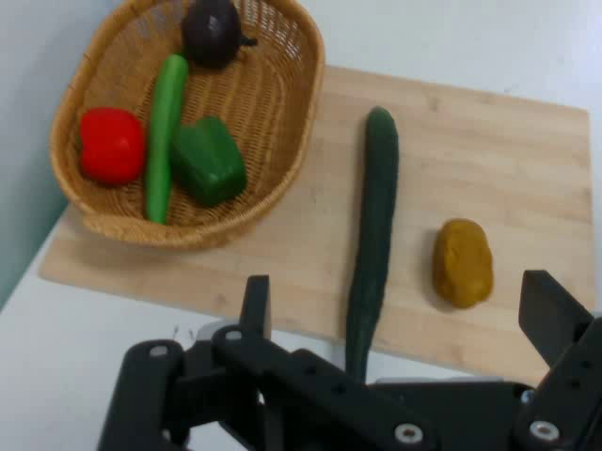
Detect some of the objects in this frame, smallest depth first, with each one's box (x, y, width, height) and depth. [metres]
yellow potato: [433, 219, 61, 89], 0.541 m
dark green cucumber: [345, 107, 54, 274], 0.616 m
purple eggplant: [182, 0, 76, 69], 0.661 m
wooden cutting board: [40, 68, 554, 315], 0.663 m
long green vegetable: [145, 54, 43, 170], 0.673 m
brown wicker basket: [50, 0, 275, 248], 0.699 m

